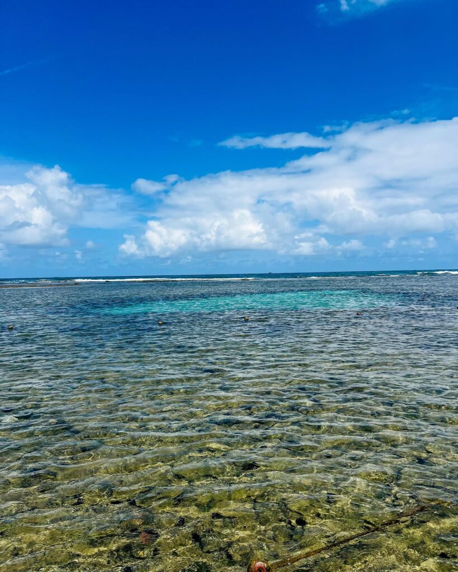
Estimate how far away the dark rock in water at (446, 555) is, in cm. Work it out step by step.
Endpoints: (437, 555), (457, 556)
Actual span: about 33.4 cm
Span in pixels = sqrt((457 - 437)^2 + (556 - 555)^2) = 20 px
Focal length: about 370 px
Distance = focal length * actual span / span in pixels = 370 * 33.4 / 20 = 617.9 cm
